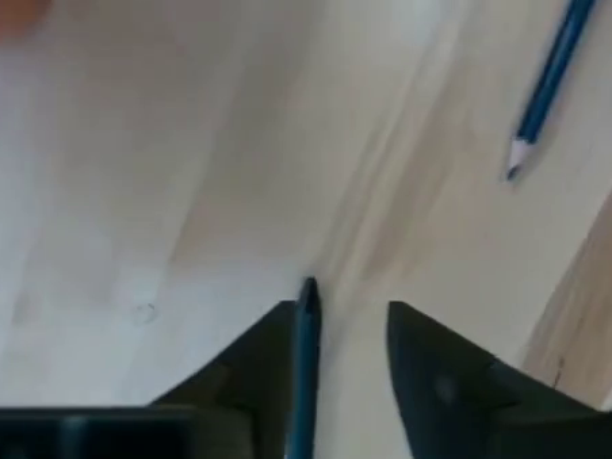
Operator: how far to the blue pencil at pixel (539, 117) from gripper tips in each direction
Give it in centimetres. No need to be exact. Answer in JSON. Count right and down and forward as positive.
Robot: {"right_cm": 7, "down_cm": -5, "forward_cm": 5}
